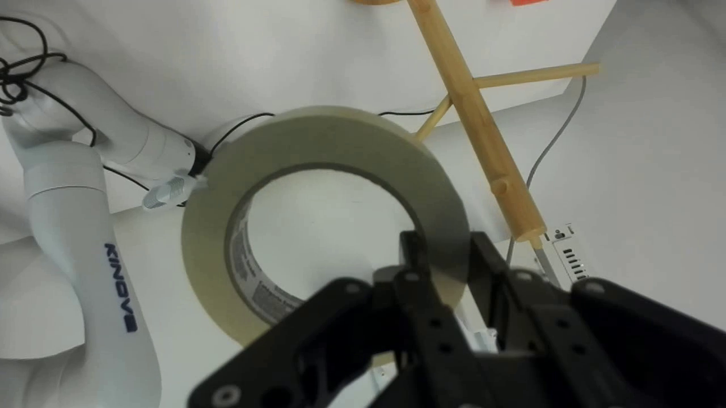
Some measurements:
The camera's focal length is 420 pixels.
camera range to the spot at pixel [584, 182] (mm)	790
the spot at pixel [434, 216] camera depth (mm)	155
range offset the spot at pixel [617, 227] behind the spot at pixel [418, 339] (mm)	660
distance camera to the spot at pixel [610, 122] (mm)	839
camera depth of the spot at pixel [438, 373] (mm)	80
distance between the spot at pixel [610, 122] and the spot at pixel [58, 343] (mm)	1119
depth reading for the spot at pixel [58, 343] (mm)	735
